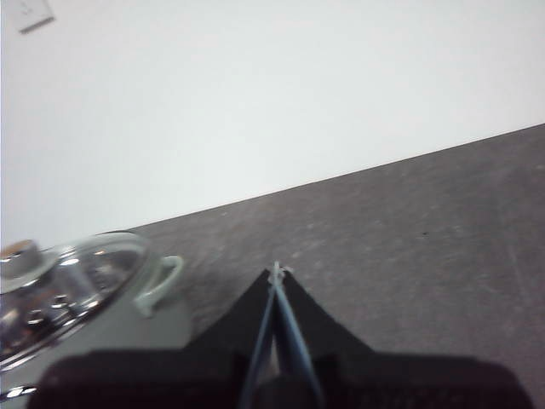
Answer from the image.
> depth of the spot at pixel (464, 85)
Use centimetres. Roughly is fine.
roughly 67 cm
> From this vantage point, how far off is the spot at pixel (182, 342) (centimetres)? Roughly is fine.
roughly 42 cm
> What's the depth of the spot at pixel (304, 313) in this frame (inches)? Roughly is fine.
roughly 4 in
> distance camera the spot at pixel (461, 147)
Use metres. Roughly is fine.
roughly 0.71 m
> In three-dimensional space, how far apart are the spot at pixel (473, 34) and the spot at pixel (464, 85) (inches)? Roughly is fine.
roughly 3 in
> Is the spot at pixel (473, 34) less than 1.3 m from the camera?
yes
